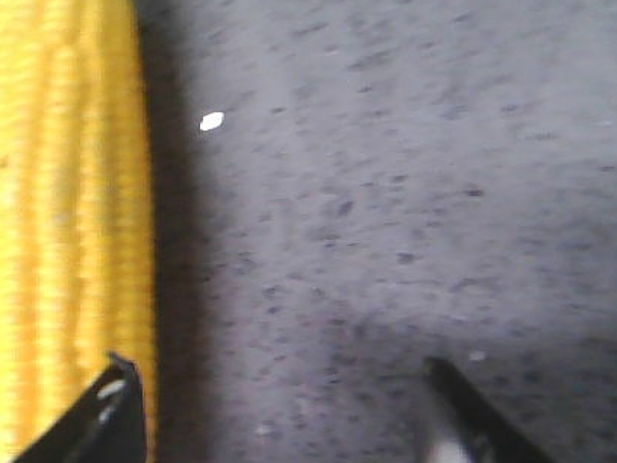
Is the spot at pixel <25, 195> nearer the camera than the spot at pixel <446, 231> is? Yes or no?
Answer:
yes
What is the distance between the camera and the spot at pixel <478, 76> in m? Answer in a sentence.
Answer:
The camera is 0.206 m from the spot at pixel <478, 76>.
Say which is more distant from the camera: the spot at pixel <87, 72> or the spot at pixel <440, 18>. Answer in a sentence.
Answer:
The spot at pixel <440, 18> sits farther back.
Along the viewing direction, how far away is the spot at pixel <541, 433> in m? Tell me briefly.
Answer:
0.184 m, roughly.
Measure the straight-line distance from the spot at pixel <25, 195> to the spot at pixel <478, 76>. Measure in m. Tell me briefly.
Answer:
Roughly 0.123 m.
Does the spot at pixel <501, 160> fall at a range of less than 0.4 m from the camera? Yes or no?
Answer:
yes
